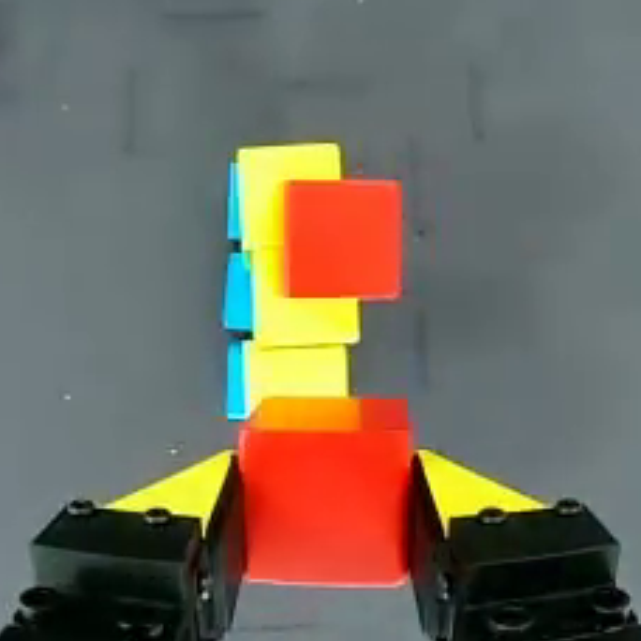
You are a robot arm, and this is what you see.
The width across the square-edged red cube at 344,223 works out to 0.03 m.
